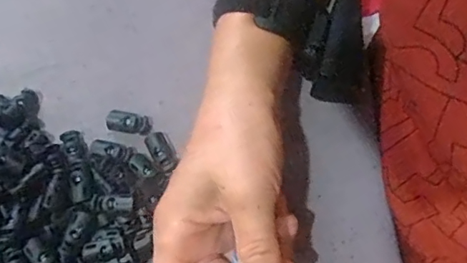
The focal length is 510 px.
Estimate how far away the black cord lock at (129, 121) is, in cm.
35.4
